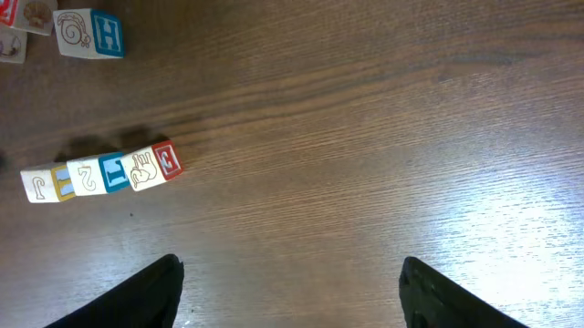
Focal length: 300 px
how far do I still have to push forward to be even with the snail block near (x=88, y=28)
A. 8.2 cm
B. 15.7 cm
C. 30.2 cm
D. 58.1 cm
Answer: B. 15.7 cm
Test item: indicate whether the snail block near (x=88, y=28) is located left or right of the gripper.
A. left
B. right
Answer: A. left
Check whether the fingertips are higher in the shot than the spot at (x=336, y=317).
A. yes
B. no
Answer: A. yes
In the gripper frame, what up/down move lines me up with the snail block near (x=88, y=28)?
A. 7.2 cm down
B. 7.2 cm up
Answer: B. 7.2 cm up
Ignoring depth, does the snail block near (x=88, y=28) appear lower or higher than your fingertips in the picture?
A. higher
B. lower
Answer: A. higher
